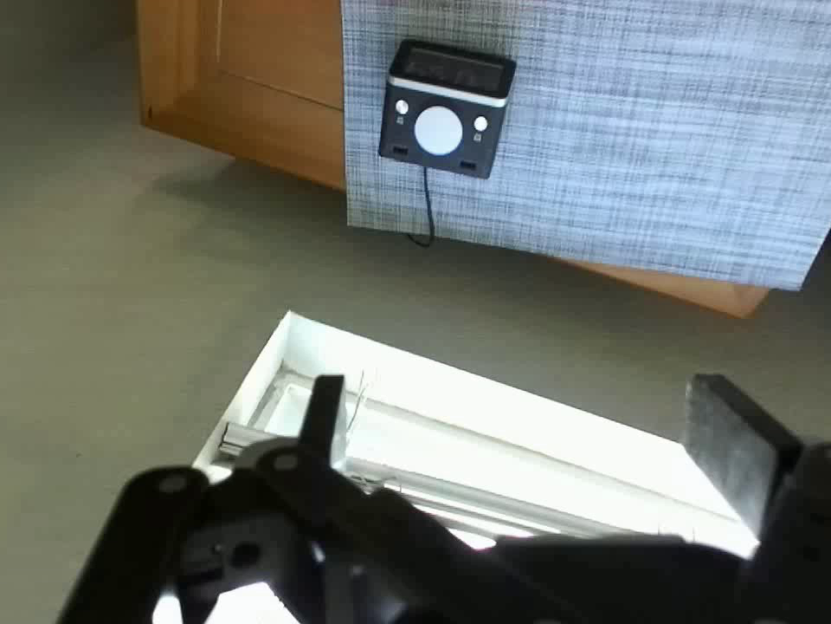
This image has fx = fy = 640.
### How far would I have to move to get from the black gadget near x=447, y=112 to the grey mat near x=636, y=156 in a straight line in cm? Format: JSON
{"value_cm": 18.1}

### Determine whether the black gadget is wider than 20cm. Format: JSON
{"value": false}

